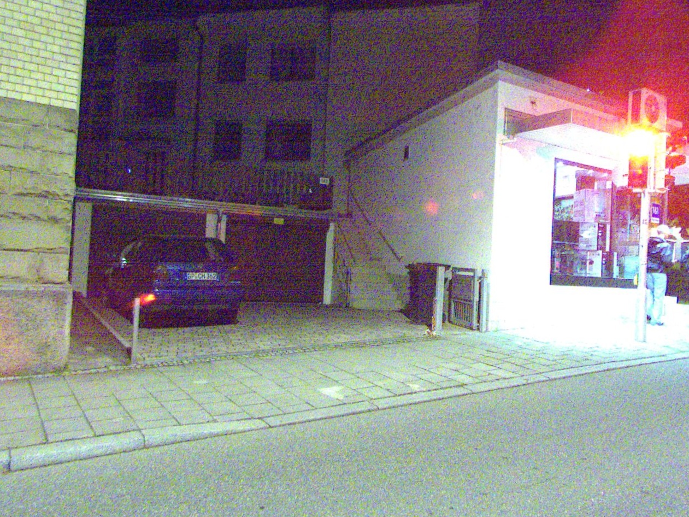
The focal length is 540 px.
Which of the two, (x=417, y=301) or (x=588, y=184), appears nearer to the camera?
(x=417, y=301)

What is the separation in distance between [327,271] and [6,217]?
30.1ft

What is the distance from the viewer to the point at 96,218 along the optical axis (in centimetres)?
1165

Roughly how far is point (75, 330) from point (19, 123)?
324 centimetres

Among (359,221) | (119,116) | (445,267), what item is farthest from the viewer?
(119,116)

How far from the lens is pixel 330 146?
17497 millimetres

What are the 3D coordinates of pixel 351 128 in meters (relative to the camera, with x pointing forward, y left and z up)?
(17.37, -0.20, 4.06)

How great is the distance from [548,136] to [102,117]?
60.4 feet

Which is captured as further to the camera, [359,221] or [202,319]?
[359,221]

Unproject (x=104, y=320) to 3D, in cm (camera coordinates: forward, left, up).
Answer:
(798, 363, -91)

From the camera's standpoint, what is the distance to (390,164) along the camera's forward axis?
1327cm

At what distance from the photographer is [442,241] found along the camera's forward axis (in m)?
10.6

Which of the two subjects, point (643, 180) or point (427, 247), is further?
point (427, 247)

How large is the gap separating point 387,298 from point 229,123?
38.8 feet

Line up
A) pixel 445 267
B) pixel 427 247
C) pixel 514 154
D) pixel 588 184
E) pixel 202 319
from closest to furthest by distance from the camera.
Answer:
pixel 202 319 < pixel 514 154 < pixel 445 267 < pixel 427 247 < pixel 588 184

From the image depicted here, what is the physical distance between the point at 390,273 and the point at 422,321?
3849 mm

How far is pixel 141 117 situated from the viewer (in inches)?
745

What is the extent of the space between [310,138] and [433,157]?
793 cm

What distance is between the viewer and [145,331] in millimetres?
7583

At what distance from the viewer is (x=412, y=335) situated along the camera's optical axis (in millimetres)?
8029

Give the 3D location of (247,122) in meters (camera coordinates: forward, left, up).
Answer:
(18.55, 3.42, 4.59)

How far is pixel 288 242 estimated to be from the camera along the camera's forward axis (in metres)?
13.4

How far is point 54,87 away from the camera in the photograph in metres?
5.36
